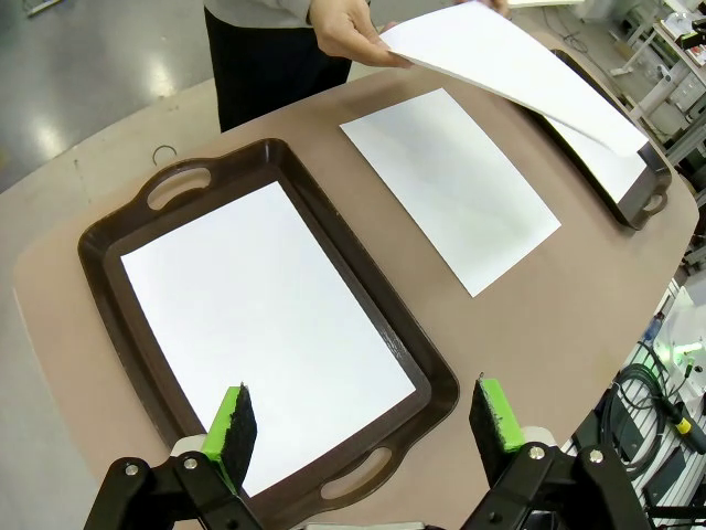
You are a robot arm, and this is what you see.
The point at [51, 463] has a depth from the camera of 36.7 in.
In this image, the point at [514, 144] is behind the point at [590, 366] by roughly 4.6 in.
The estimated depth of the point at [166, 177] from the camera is 17.0 in.
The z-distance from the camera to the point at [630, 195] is 24.0 in.
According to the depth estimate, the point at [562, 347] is 18.9 in from the camera.
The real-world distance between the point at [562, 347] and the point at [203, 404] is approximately 17.7 in.
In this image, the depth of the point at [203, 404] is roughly 14.7 in.
